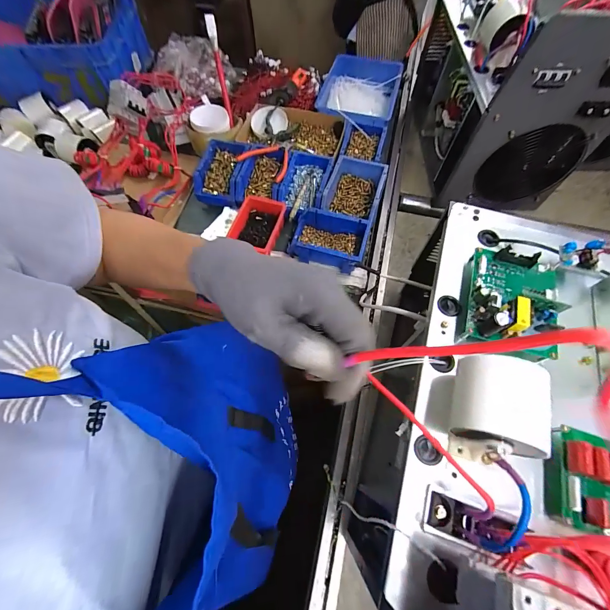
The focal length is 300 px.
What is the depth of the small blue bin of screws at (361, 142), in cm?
78.4
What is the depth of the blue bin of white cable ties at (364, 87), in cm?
89.4
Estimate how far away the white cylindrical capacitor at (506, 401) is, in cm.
28.6
